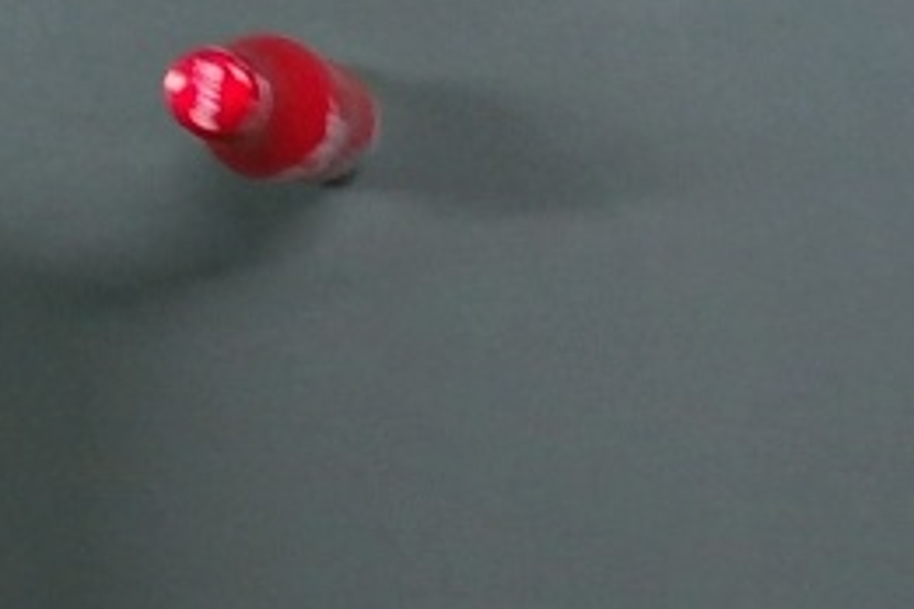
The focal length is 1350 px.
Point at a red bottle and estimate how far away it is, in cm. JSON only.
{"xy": [274, 110], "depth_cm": 47.1}
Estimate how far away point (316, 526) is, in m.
0.63
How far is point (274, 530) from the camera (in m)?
0.63
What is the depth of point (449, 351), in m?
0.62
